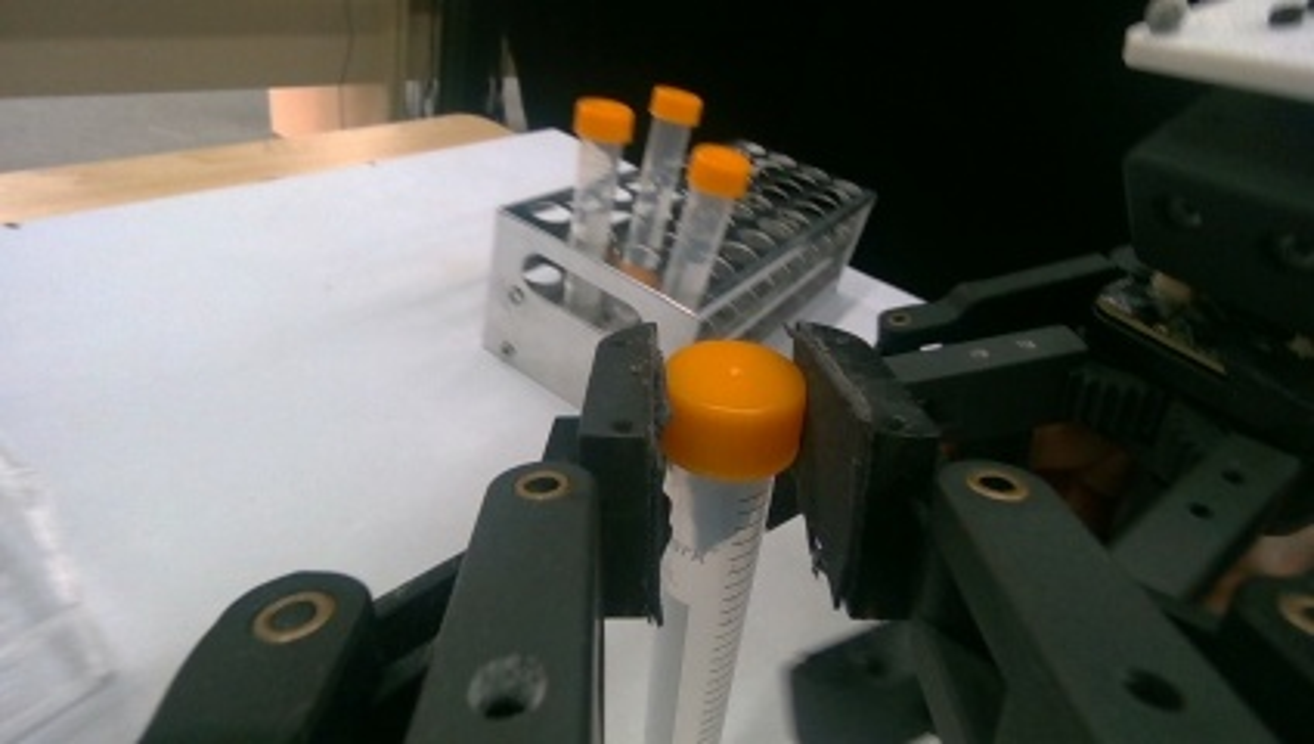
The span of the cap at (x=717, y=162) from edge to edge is 2 centimetres.
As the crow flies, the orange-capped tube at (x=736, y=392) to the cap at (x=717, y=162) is 15 centimetres.
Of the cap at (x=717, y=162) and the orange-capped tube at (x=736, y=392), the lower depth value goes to the orange-capped tube.
